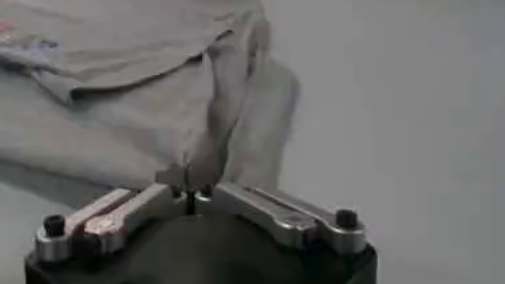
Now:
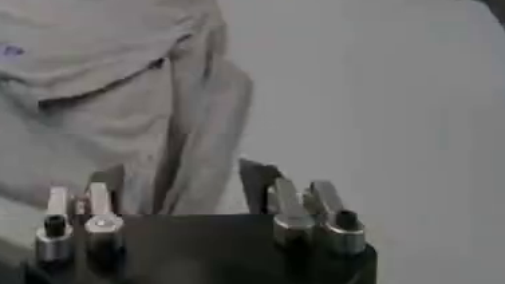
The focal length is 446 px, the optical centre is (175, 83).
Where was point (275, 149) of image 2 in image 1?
[336, 158]
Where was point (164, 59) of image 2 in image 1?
[203, 55]
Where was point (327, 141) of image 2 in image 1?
[396, 151]
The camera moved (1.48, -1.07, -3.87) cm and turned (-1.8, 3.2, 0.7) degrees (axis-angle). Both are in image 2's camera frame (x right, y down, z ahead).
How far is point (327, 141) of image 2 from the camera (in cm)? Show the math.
Same point in image 1: (396, 151)
Lens distortion: small
Corrected for the turn = (396, 151) rotated by (1.8, -3.2, -0.7) degrees = (366, 133)
Shift in x = 366 - 327 = 39 px
Pixels from centre = 366 - 175 = 191 px
Depth = (focal length * move right - pixels from centre * move ahead) / shift = (446 * 1.48 - 191 * (-3.87)) / 39 = (660.08 - (-739.17)) / 39 = 1399.25 / 39 = 35.9 cm
